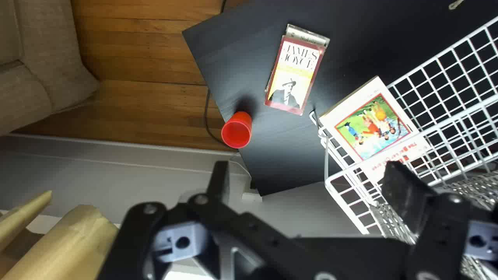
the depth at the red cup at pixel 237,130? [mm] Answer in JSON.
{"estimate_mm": 802}
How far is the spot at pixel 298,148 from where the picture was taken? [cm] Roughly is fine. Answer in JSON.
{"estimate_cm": 85}
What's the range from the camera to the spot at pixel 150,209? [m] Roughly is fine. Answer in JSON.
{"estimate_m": 0.11}
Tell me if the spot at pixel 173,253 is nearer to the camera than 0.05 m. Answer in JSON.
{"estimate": false}
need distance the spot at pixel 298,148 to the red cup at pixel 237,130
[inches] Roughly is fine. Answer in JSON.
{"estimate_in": 8}
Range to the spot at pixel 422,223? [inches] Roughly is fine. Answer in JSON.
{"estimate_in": 5}
